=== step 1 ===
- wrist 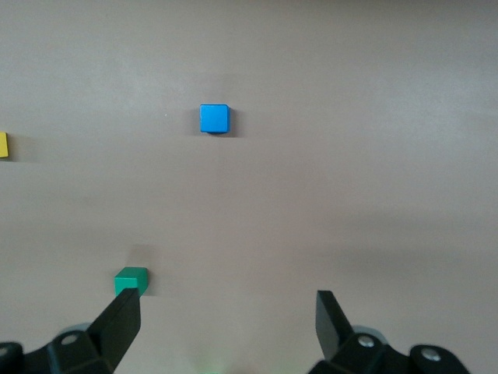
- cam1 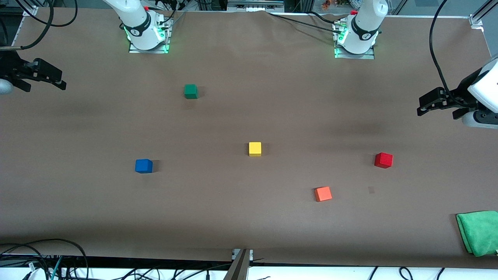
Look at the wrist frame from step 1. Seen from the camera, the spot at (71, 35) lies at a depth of 57.4 cm.
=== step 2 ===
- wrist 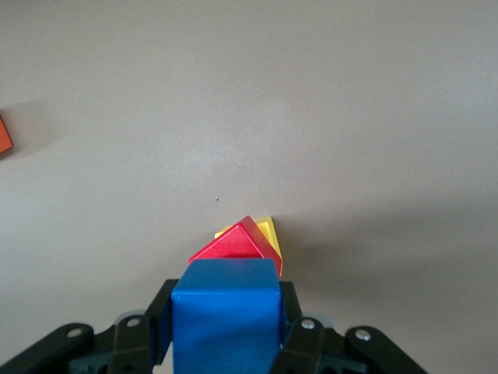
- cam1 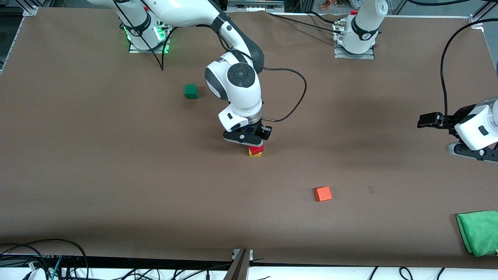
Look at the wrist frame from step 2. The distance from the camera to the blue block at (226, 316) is 13.6 cm.
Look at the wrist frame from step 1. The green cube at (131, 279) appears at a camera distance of 61.0 cm.
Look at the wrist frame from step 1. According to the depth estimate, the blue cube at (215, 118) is 54.0 cm from the camera.
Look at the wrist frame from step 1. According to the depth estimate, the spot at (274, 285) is 65.1 cm from the camera.
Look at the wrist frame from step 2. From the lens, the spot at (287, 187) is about 30.6 cm away.
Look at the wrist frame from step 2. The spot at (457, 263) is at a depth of 28.8 cm.
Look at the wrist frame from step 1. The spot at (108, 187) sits 62.7 cm from the camera.
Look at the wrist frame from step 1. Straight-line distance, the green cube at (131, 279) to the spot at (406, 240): 57.1 cm.
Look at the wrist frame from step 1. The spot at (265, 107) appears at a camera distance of 58.5 cm.
